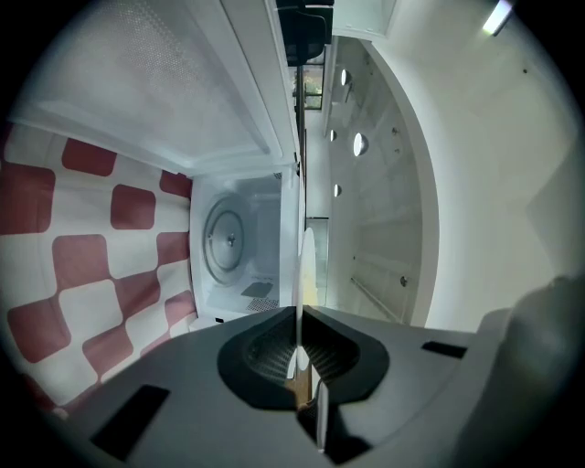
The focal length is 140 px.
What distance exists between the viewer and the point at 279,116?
10.7cm

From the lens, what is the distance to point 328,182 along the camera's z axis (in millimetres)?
5137

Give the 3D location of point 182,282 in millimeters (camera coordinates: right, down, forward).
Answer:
(-247, 101, 248)

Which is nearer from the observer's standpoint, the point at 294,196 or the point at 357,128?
the point at 294,196

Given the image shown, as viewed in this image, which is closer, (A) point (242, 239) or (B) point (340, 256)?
(A) point (242, 239)

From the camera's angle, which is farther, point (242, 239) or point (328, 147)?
point (328, 147)

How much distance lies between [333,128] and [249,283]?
6225 millimetres

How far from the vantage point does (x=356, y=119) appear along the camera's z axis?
3.454 meters

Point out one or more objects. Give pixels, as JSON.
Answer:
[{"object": "plate", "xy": [306, 260]}]

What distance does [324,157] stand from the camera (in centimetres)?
499.4

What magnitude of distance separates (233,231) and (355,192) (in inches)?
207.01

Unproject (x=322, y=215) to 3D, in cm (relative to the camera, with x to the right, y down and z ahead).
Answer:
(110.5, -87.1, 538.4)

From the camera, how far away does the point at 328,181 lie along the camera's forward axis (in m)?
5.130

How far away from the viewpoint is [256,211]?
19.78 inches

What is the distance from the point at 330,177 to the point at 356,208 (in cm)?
160.3

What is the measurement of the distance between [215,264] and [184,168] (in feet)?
0.721

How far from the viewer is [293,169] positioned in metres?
0.223

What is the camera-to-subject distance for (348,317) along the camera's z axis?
78 millimetres
